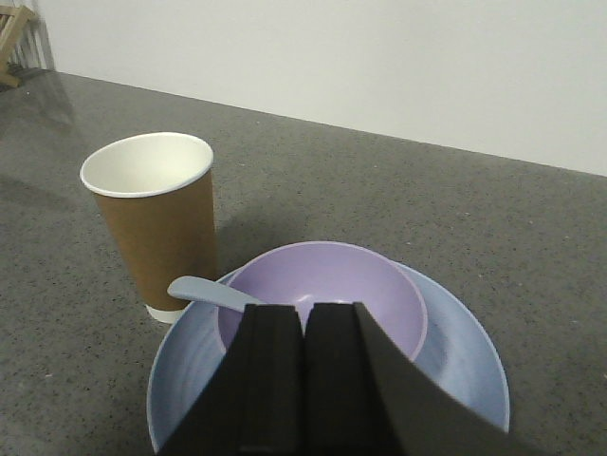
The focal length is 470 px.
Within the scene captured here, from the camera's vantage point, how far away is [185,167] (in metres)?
0.361

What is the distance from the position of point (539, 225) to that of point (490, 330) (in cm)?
16.0

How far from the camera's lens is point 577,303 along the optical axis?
37.7 cm

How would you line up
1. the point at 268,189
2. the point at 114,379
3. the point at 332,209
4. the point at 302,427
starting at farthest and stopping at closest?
the point at 268,189, the point at 332,209, the point at 114,379, the point at 302,427

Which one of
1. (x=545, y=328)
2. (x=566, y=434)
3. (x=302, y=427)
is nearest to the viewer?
(x=302, y=427)

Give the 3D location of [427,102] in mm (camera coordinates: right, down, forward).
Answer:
(155, -139, 593)

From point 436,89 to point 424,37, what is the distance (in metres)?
0.064

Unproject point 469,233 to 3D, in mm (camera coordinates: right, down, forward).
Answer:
(160, 20, 456)

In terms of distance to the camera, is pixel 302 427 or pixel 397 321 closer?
pixel 302 427

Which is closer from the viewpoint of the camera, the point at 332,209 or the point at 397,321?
the point at 397,321

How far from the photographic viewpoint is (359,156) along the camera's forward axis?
59.9cm

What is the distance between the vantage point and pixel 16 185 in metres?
0.556

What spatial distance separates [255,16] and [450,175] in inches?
13.47

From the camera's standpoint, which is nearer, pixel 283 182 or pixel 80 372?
pixel 80 372

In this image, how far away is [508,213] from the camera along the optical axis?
48.3 centimetres

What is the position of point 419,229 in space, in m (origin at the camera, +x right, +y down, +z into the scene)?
(0.114, 0.017, 0.464)

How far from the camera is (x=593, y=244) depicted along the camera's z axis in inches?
17.25

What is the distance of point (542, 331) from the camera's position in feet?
1.162

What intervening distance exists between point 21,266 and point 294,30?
0.431 meters

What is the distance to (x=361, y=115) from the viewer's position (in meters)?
0.647

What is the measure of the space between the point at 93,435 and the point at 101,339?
0.262ft

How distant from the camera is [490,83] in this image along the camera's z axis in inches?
21.45

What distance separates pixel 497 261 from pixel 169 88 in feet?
1.987
